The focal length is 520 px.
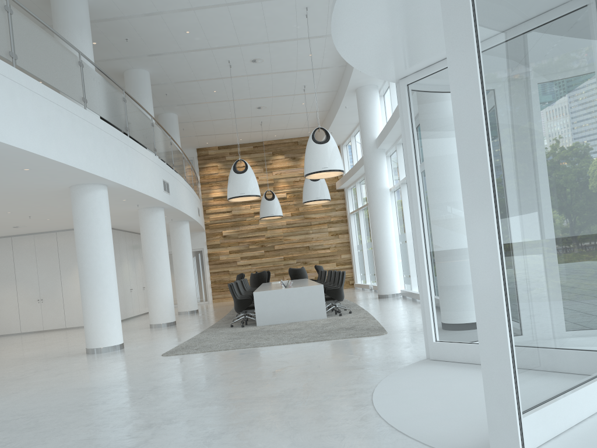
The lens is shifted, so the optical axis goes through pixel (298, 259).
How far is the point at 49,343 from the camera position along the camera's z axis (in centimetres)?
1216

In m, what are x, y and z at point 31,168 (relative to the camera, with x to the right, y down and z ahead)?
(-4.07, -1.39, 7.88)

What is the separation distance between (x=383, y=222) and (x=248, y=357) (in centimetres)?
863

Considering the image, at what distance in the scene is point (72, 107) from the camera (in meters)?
8.22

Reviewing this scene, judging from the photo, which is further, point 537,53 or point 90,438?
point 90,438

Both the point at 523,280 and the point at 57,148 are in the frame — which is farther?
the point at 57,148

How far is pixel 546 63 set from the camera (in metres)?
2.47

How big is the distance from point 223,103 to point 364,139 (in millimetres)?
4992

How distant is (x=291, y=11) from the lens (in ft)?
36.8

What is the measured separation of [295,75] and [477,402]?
12888 mm

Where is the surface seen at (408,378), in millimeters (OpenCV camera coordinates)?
(1052, 1139, 4951)

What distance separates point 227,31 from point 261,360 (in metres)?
8.29

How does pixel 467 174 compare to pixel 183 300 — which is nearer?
pixel 467 174

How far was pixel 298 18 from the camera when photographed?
38.1ft

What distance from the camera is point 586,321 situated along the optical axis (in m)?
2.42

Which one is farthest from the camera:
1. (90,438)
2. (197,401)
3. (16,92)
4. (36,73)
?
(36,73)

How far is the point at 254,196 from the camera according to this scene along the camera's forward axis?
522 inches

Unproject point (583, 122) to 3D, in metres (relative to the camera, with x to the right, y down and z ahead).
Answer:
(1.32, -0.63, 2.39)

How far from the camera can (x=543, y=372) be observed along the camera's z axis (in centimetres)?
257

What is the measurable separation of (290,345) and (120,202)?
20.6 feet

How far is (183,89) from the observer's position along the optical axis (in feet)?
49.8

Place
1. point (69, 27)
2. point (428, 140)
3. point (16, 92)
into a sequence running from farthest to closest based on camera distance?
point (69, 27) > point (16, 92) > point (428, 140)

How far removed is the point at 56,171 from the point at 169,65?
6291 millimetres
